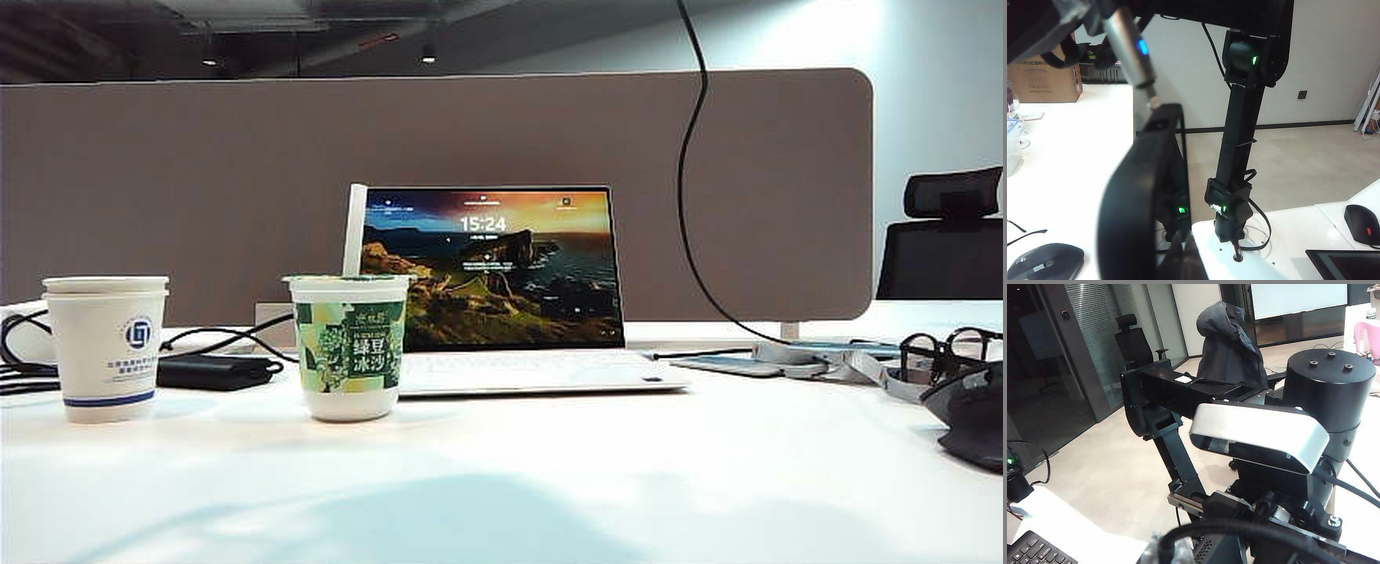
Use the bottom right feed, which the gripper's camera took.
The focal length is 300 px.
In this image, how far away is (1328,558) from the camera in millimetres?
90

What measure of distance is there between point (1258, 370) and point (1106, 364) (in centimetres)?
292.4

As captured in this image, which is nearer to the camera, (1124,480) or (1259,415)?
(1259,415)

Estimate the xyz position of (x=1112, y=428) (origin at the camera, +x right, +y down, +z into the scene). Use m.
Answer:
(-1.009, 0.061, 3.706)

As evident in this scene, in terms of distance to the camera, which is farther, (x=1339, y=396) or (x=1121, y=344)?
(x=1121, y=344)

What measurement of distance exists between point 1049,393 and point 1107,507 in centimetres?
193.0

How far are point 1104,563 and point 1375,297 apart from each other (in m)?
2.295

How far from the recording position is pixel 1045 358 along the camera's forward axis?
347.4cm

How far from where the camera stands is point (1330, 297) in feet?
11.703

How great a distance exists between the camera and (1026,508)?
2.624 feet

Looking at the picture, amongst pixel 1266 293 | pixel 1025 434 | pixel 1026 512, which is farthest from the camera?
pixel 1266 293

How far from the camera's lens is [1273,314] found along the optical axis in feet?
12.662

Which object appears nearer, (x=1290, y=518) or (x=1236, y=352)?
(x=1290, y=518)

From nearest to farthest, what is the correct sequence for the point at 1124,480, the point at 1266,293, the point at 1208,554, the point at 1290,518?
the point at 1208,554 < the point at 1290,518 < the point at 1124,480 < the point at 1266,293

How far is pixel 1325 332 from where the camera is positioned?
4365mm

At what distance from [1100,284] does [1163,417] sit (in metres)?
3.981

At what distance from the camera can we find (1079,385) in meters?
3.690

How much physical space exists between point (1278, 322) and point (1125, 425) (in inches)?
109.40

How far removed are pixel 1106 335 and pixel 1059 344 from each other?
0.651 meters

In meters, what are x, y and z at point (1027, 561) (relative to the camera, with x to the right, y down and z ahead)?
(-0.046, 0.038, 0.082)

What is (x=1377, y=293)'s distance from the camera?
2.011 meters

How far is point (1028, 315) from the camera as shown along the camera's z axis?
3295 mm

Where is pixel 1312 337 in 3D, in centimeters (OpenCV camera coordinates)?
(178.5, -130.2, 445.4)
